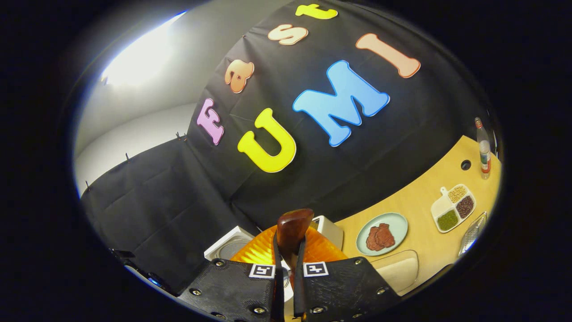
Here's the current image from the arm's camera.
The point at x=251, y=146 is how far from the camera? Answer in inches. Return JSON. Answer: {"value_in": 29.4}
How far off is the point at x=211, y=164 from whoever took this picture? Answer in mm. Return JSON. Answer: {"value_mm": 907}
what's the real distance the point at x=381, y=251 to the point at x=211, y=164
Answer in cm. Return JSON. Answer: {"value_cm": 107.8}
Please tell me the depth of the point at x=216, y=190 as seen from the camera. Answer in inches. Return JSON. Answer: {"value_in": 35.2}
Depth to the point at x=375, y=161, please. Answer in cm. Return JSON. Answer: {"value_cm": 53.3}
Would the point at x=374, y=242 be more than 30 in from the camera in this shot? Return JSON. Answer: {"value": false}
